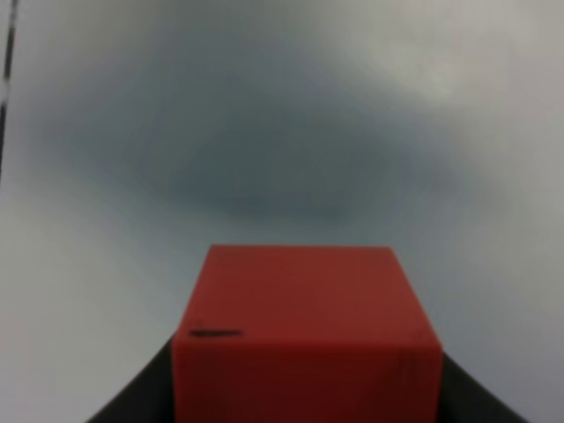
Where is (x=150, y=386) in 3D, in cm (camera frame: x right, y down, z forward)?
(-2.1, 2.7, 8.4)

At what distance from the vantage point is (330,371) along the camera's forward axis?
0.280 feet

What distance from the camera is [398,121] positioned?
0.177 metres

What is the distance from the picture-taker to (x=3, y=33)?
0.530 feet

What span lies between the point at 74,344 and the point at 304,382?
0.147 meters

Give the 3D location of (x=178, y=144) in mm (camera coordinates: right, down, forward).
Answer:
(-36, -24, 179)

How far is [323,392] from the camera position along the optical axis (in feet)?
0.283

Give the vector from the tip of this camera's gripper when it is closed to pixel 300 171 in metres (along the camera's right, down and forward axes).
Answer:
(0.001, -0.045, 0.060)

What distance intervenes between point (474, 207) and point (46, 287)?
155 mm

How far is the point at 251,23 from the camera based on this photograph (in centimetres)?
16.4

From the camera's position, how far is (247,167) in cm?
18.4

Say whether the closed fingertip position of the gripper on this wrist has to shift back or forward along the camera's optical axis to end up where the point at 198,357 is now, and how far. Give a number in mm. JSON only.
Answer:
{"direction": "back", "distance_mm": 42}

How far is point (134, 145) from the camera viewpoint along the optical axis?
178mm

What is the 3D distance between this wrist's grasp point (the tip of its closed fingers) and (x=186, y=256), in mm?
79

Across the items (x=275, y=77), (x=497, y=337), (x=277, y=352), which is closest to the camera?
(x=277, y=352)

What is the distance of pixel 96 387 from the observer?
0.213 metres

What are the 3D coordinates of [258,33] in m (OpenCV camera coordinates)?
(-0.009, -0.056, 0.165)

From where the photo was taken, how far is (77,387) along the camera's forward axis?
213mm

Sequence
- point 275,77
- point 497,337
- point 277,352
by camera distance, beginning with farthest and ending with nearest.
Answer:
point 497,337 > point 275,77 > point 277,352

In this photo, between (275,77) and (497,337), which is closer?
(275,77)

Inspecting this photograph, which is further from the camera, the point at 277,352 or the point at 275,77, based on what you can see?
the point at 275,77

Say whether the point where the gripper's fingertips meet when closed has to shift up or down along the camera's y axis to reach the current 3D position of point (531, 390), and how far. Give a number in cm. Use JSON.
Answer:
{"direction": "down", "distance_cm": 3.9}

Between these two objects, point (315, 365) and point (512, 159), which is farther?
point (512, 159)

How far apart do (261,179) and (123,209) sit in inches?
1.89

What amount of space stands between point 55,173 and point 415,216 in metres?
0.123

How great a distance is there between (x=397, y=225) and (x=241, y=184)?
57 millimetres

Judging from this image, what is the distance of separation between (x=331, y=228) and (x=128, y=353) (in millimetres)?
92
